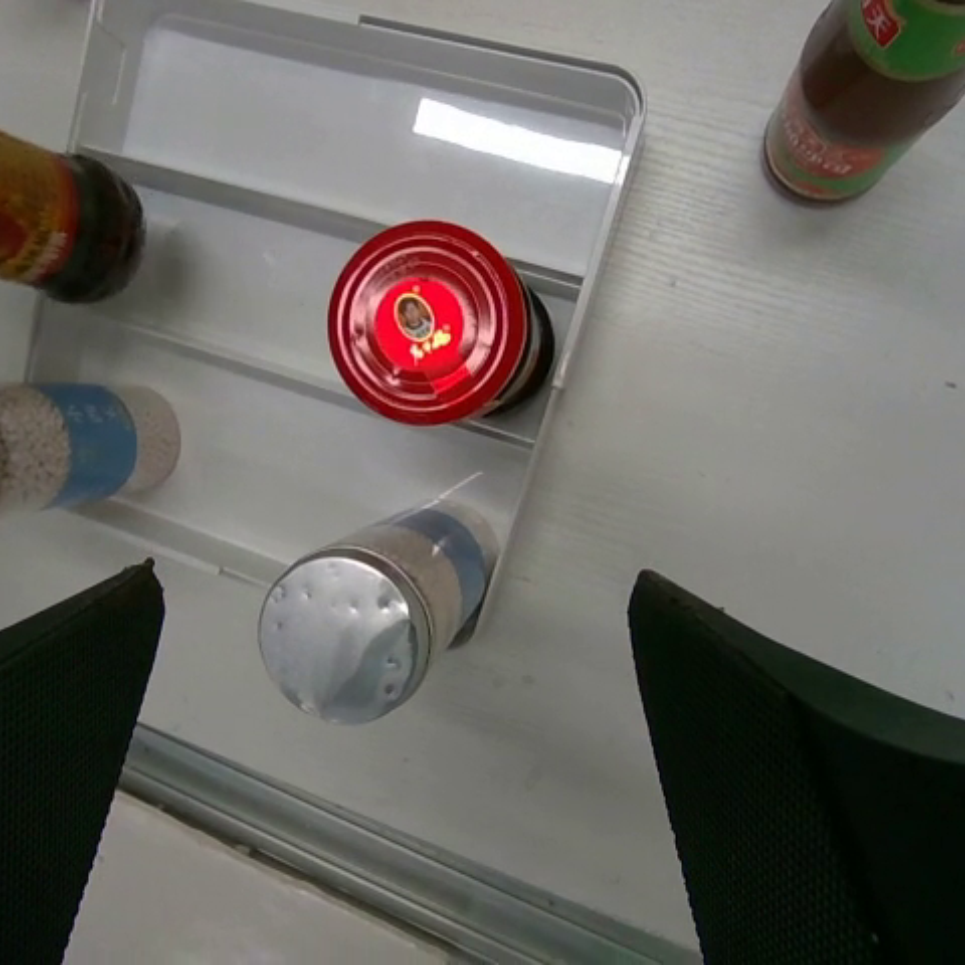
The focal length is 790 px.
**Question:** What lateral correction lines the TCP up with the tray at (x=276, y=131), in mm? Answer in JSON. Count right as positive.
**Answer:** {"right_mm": -72}

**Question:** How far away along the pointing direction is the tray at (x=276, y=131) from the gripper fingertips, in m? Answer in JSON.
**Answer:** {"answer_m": 0.313}

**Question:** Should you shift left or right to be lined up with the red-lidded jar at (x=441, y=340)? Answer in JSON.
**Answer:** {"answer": "right"}

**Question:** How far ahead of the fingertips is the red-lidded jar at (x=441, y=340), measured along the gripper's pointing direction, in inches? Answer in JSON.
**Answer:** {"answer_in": 4.6}

